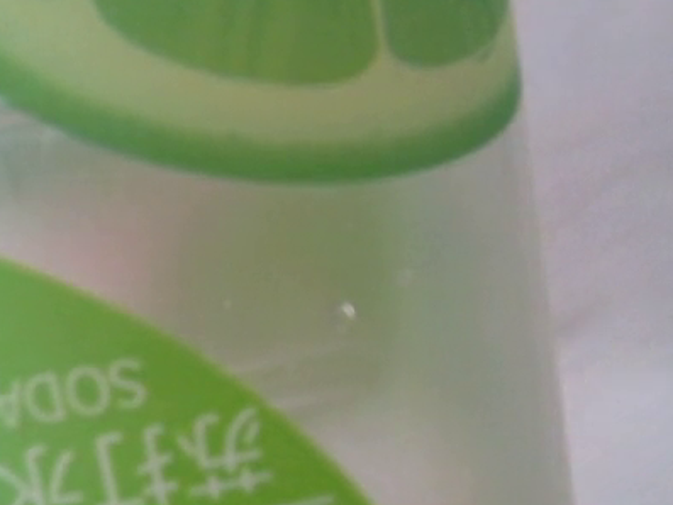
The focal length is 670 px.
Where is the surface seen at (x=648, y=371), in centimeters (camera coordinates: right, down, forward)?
(9.3, 3.6, 21.2)

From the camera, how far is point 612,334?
21.6 centimetres

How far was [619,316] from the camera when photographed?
0.217 m

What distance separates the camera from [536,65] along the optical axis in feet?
0.803

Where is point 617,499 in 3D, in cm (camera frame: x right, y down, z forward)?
(8.2, 7.3, 20.3)

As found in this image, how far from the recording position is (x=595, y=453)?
20.7 cm

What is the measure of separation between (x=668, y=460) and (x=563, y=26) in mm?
147

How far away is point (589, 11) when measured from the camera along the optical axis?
0.813ft

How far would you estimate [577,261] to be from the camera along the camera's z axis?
0.224 metres

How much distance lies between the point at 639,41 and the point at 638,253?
0.074 m

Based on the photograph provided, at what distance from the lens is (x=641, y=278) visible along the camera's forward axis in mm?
220

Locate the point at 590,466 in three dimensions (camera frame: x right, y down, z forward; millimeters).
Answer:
(75, 64, 206)

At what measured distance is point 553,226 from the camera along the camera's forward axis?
227mm

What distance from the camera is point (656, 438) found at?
206mm
